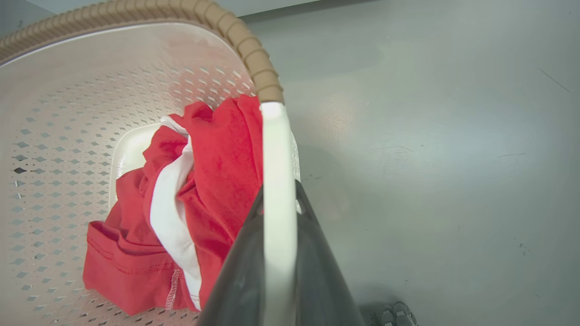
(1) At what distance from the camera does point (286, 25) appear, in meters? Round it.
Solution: Approximately 0.33 m.
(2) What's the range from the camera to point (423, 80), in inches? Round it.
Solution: Point (423, 80) sits about 12 in away.
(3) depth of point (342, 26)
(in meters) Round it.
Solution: Roughly 0.32 m from the viewpoint.
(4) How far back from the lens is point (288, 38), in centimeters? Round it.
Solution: The camera is 33 cm from point (288, 38).
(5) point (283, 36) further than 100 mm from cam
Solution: yep
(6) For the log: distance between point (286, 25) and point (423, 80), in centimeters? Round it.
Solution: Around 22 cm, point to point.
